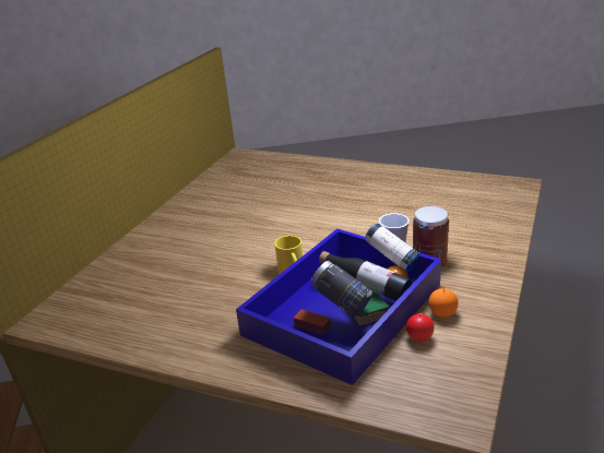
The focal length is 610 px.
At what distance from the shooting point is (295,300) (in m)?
1.477

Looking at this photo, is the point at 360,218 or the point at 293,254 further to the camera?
the point at 360,218

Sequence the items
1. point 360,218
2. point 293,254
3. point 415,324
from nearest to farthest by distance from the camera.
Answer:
1. point 415,324
2. point 293,254
3. point 360,218

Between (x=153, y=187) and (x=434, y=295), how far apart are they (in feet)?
3.203

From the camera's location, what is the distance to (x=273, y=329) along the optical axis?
4.253ft

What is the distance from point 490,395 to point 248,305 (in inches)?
21.41

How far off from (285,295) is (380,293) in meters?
0.232

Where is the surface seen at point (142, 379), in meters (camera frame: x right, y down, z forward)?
(-0.515, 0.495, 1.999)

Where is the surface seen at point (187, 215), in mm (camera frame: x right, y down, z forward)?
(-351, -33, 1904)

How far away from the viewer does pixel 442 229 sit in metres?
1.488

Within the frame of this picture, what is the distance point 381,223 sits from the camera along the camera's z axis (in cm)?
159.8

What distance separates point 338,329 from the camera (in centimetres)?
137.2

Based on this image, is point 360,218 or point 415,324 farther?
point 360,218

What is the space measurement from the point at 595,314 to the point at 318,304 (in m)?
1.426

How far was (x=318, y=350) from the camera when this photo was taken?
1237 millimetres

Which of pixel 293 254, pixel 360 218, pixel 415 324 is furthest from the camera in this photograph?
pixel 360 218

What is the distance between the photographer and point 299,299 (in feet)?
4.855

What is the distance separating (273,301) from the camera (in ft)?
4.721

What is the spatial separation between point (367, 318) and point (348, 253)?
28.1 cm

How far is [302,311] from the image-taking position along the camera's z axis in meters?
1.399

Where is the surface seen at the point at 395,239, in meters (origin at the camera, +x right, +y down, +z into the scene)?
(0.223, 0.031, 1.454)

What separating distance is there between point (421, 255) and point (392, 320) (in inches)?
9.12
